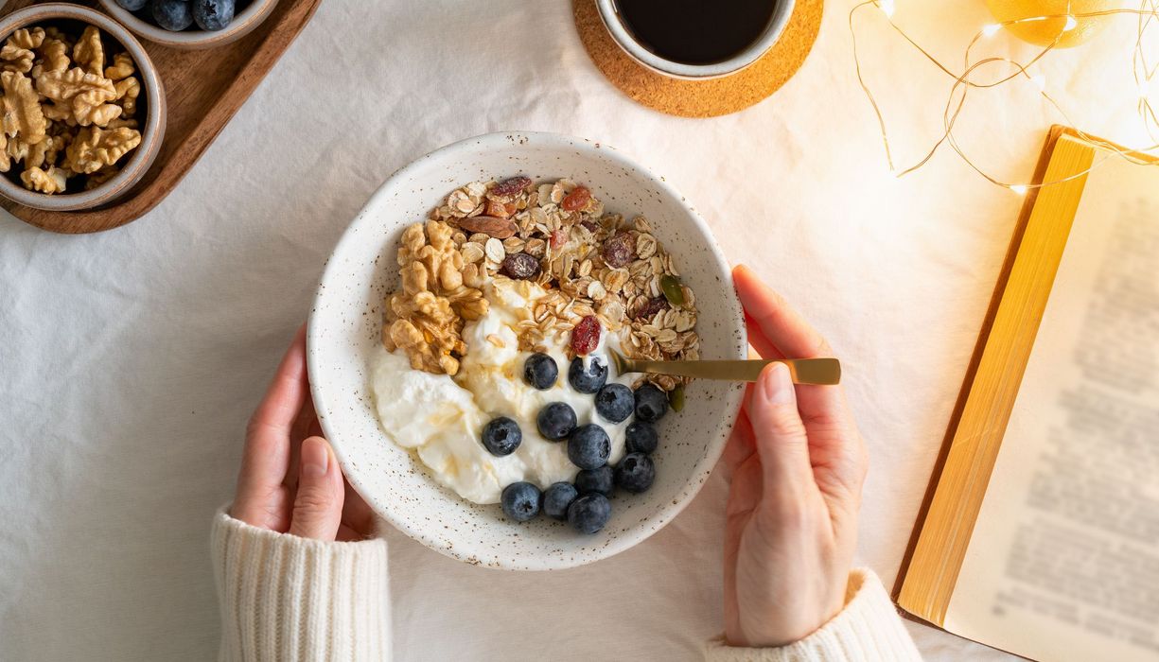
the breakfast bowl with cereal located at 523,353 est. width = 6.6 inches.
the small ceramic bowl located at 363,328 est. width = 6.5 inches.
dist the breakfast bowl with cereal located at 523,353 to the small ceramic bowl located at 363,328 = 2.6 inches.
